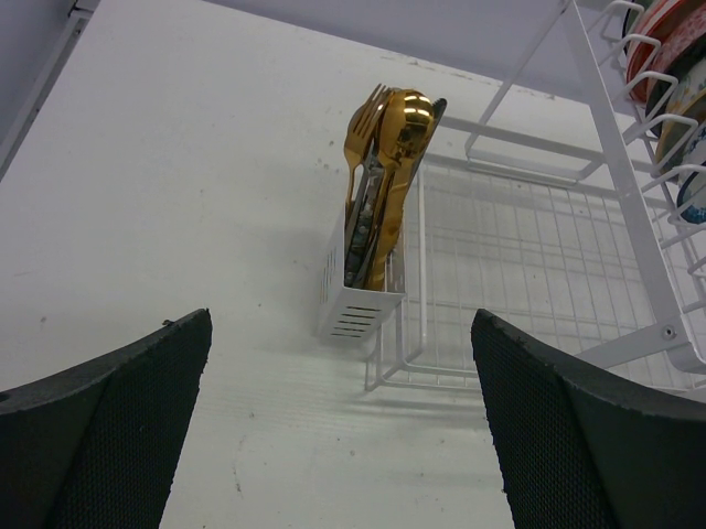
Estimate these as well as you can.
How far does the camera sit from the point at column 583, row 143? Roughly is fine.
=> 650 millimeters
Would you say the point at column 147, row 455 is behind the point at column 567, row 484, depth-wise, from the camera's view? Answer yes or no.
=> Yes
I need to know: is the point at column 663, row 108 nearer the camera than the point at column 160, row 184 is? Answer yes or no.
=> Yes
How far is it from the point at column 147, row 455 over to the point at column 663, row 108? Roughly is fine.
=> 333 millimeters
Tell me how far into the scene the point at column 70, row 354 sits, measured from the camera. Roughly is fine.
=> 353 millimeters
Find the distance between the point at column 70, row 354 and the point at column 160, row 184. Roughly is fine.
=> 186 millimeters
Give the depth of the point at column 163, row 274 relative to the camera. Roughly is fine.
=> 403 millimeters
